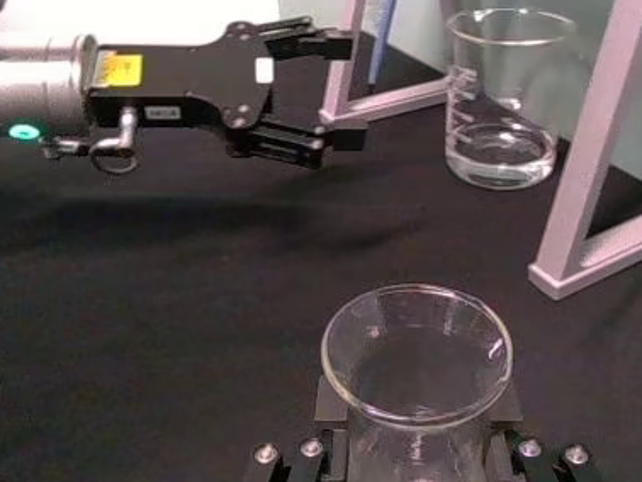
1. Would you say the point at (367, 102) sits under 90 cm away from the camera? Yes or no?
yes
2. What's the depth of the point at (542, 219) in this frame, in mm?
about 457 mm
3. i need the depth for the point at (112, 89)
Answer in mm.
about 358 mm
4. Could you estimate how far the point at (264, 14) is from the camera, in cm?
about 108.3 cm
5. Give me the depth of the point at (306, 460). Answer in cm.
about 13.7 cm
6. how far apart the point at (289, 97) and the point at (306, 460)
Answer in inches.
about 22.0 in
